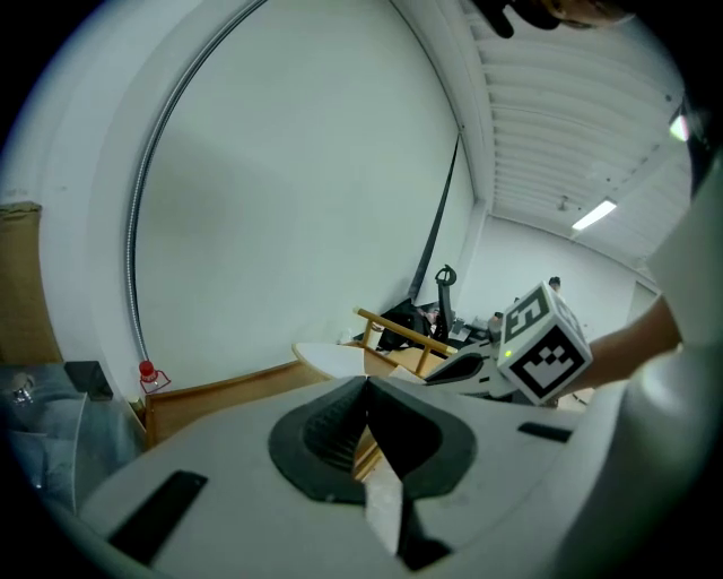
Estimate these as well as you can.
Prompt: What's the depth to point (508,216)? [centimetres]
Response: Approx. 337.3 cm.

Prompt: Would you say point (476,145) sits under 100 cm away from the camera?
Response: No.

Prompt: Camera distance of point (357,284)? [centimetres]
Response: Approx. 91.1 cm.

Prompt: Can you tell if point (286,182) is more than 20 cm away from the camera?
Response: Yes.

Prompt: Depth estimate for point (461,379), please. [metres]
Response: Approx. 0.172 m.

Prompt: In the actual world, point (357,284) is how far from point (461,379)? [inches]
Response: Approx. 30.1 in.

